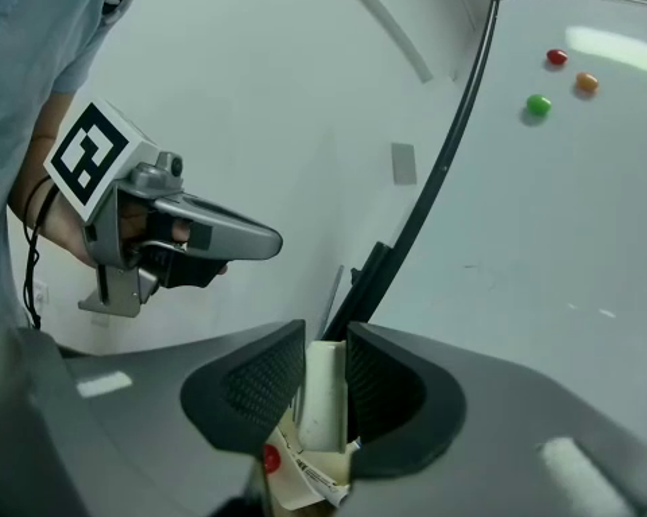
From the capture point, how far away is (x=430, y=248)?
202 mm

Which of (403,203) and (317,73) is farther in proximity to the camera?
(403,203)

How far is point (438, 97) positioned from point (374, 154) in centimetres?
51.0

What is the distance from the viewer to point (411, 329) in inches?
7.96

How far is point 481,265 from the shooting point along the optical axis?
0.162m

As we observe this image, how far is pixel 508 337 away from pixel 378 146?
0.979 meters

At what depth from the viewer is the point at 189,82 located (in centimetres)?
43.2

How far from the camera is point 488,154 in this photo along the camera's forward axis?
16.2 centimetres

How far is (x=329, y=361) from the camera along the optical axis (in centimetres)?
11.4

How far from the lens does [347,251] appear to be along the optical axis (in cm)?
107.6

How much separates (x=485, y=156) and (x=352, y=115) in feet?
2.572

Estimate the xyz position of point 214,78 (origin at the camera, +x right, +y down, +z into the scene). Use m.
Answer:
(-0.367, -0.565, 0.461)

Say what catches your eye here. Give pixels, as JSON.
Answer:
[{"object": "white eraser", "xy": [325, 401]}]

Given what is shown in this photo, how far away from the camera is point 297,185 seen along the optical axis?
78.0cm

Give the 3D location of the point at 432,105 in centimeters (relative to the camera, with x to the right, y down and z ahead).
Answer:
(57.9, -79.5, 80.3)

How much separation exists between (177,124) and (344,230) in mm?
827

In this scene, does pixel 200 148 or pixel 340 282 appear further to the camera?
pixel 340 282

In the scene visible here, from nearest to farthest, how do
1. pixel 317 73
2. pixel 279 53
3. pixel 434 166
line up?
1. pixel 434 166
2. pixel 279 53
3. pixel 317 73
